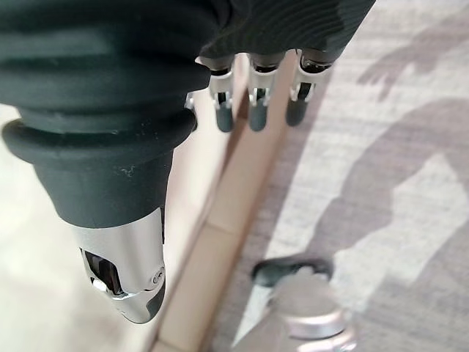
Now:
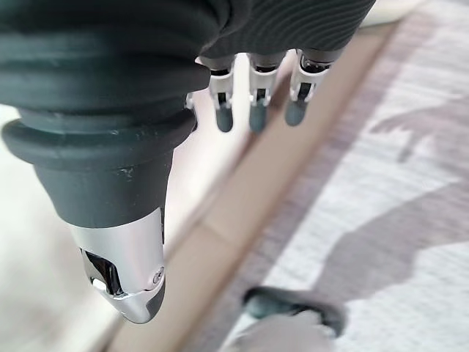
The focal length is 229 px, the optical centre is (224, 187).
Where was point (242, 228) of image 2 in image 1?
[239, 220]
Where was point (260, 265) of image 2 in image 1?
[259, 243]
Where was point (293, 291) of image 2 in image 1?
[290, 256]
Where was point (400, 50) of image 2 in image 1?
hidden
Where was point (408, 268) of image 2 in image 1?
[373, 214]
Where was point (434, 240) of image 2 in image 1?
[389, 187]
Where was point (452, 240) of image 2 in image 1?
[402, 184]
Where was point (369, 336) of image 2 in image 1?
[354, 274]
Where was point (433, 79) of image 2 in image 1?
[366, 50]
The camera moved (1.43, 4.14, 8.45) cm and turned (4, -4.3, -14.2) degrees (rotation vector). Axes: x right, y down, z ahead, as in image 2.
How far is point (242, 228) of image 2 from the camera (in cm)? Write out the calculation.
Same point in image 1: (239, 220)
Lens distortion: small
With the camera's turn undone = (239, 220) rotated by (-4, 4.3, 14.2) degrees = (246, 242)
Shift in y = 242 - 228 = 14 px
Pixels from centre = 242 - 187 = 55 px
Depth = (focal length * move down - pixels from centre * move ahead) / shift = (229 * 4.14 - 55 * 8.45) / 14 = (948.06 - 464.75) / 14 = 483.31 / 14 = 34.5 cm
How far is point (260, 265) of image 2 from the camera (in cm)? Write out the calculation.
Same point in image 1: (259, 243)
Lens distortion: small
With the camera's turn undone = (259, 243) rotated by (-4, 4.3, 14.2) degrees = (260, 270)
Shift in y = 270 - 265 = 5 px, too small to triangulate
Depth: about 54.0 cm
